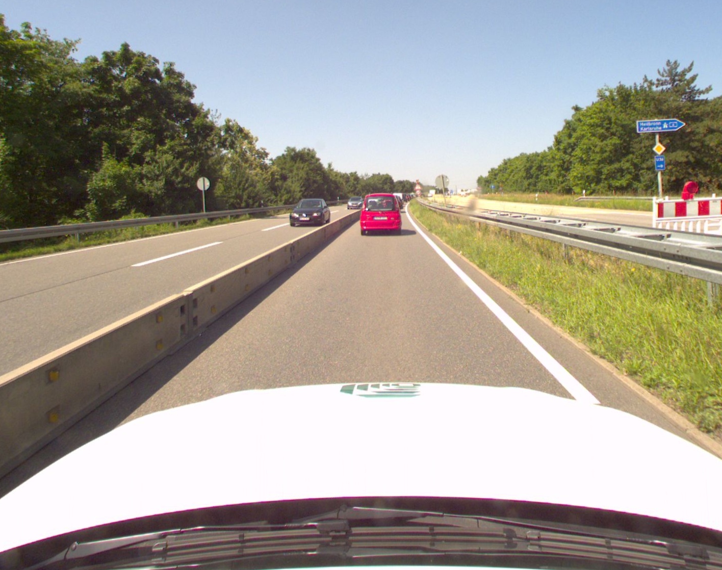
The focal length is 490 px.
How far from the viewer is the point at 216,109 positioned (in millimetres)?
44850

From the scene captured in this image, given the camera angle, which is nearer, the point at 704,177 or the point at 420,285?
the point at 420,285

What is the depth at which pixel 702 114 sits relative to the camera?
128 feet

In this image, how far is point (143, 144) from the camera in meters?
30.9

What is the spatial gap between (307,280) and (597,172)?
1714 inches

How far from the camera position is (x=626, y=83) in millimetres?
43223

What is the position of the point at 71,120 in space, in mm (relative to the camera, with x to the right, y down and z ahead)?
(-18632, -10428, 30926)

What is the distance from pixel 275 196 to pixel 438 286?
2209 inches

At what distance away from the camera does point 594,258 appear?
25.8ft

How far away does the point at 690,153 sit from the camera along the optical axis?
125 ft

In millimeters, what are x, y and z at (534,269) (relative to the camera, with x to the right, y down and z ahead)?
(2991, -280, 8544)

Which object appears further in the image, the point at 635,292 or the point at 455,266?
the point at 455,266

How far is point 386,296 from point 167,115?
3162 centimetres

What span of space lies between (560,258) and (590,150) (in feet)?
144

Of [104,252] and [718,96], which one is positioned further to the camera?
[718,96]

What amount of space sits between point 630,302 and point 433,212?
2487cm

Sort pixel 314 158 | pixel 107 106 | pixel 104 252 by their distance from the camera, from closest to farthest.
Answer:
pixel 104 252 < pixel 107 106 < pixel 314 158

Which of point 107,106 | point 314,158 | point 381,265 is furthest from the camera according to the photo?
point 314,158

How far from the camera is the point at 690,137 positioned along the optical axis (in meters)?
37.8

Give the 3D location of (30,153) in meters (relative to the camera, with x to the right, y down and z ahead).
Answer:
(-19.77, -7.80, 29.19)

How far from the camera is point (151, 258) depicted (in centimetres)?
1300

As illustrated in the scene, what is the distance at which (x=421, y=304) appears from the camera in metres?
7.06

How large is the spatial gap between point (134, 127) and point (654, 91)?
42568 mm
